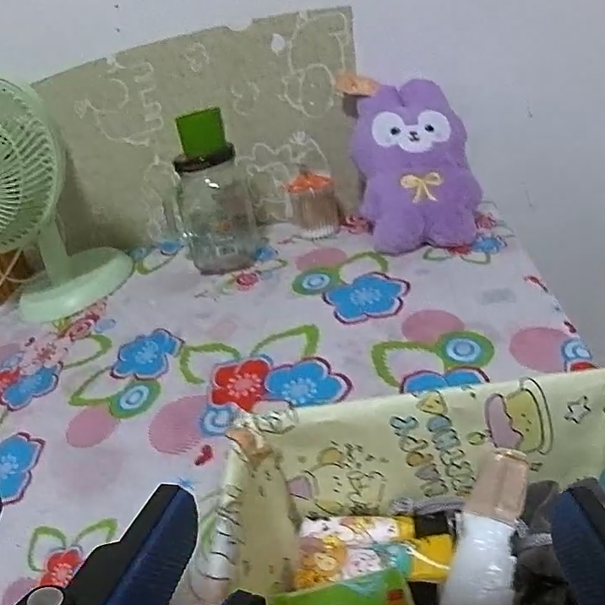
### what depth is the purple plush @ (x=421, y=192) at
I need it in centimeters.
55 cm

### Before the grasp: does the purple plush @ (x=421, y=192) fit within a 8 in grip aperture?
Yes

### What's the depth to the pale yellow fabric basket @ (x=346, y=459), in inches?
10 in

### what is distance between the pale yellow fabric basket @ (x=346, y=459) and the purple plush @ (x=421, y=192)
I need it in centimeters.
38 cm

